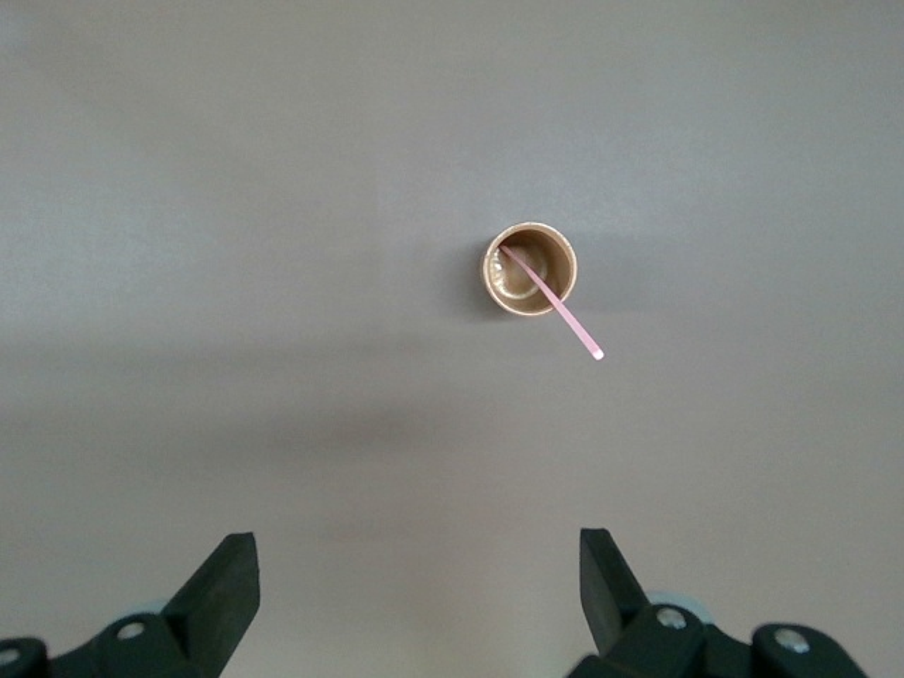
Q: Determine the left-right offset of the cup from the fingertips. In inches, please. Tell me briefly.
A: 4.6 inches to the right, roughly.
Q: how far ahead along the gripper direction is the cup
In inches, please. Tell me briefly.
A: Around 14.9 inches forward.
